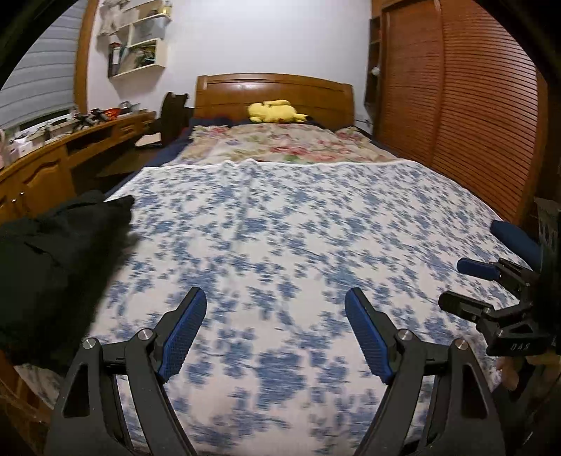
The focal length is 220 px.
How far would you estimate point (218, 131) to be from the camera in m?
1.30

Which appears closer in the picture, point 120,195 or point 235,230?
point 235,230

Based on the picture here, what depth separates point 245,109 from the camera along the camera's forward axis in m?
1.50

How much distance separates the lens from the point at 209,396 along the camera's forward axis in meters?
0.14

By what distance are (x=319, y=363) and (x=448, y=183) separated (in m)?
0.86

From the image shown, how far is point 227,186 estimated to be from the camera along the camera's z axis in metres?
0.53

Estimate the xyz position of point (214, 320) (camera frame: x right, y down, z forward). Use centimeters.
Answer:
(-6.4, 8.7, 21.1)

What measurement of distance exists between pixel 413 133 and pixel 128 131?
1929mm

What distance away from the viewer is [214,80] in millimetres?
1383

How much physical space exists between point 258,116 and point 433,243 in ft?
4.79

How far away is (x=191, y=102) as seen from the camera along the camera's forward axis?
1460 millimetres

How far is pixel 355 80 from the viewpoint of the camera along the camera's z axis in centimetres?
150.0

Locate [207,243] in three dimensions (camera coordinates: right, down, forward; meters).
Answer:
(-0.108, 0.009, 0.336)

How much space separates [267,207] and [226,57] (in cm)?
171.3

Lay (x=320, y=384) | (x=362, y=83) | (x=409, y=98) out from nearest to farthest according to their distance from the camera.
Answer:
(x=320, y=384) < (x=409, y=98) < (x=362, y=83)

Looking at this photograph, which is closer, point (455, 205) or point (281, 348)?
point (281, 348)

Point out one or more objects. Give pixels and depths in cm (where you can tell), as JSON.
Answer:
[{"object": "blue-flowered sheet", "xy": [281, 210], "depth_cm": 44.4}, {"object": "yellow plush toy", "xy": [274, 112], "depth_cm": 142.6}, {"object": "flowered quilt", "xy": [281, 147]}, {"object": "black garment", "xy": [53, 253]}, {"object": "slatted wardrobe", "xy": [456, 105]}]

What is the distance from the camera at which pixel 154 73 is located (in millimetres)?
1236
